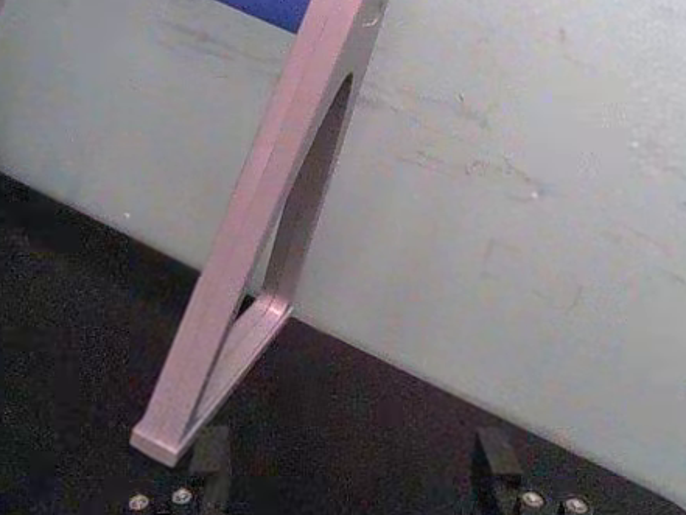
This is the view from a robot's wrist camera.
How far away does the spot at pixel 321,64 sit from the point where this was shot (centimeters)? 25.4
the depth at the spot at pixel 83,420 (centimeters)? 29.9
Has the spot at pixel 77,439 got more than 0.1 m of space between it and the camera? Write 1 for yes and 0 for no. 1
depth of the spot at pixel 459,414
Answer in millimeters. 419
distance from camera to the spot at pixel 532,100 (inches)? 14.5
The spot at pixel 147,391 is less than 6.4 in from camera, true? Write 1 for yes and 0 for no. 0
